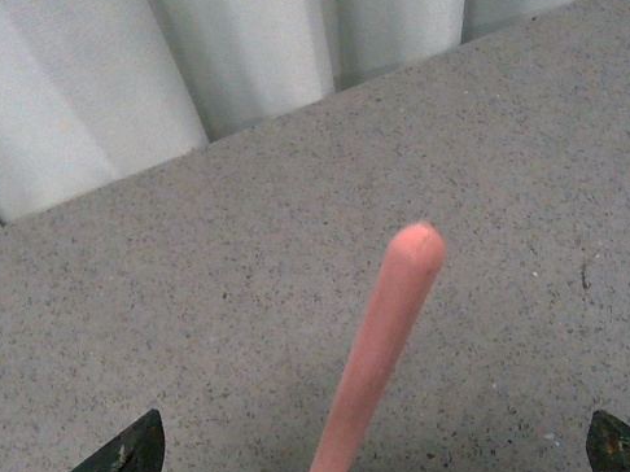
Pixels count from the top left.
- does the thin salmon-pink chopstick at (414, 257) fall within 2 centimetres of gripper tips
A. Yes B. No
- B. No
